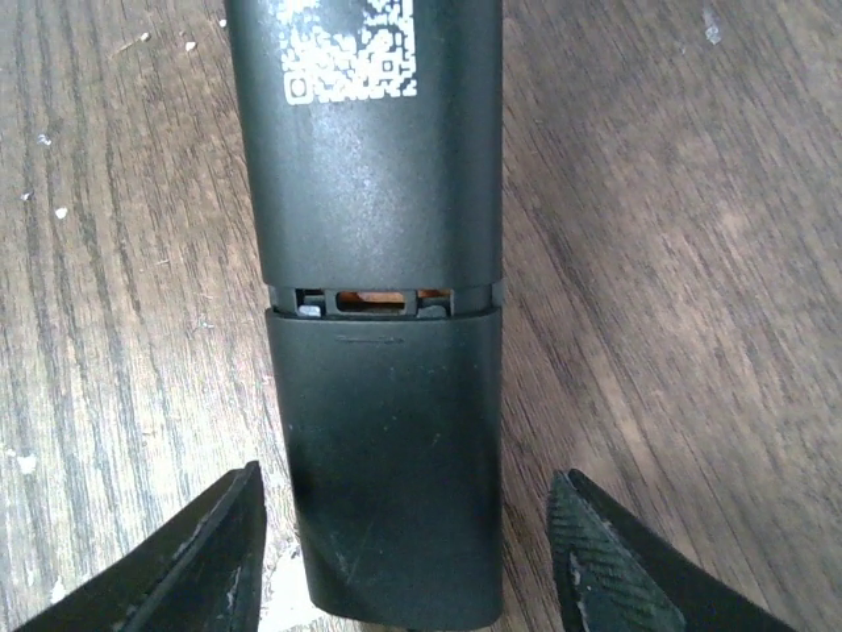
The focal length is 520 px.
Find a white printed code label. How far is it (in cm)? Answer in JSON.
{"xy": [346, 49], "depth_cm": 6.6}
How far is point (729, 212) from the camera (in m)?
0.12
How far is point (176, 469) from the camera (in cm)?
12.2
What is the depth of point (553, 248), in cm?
12.0
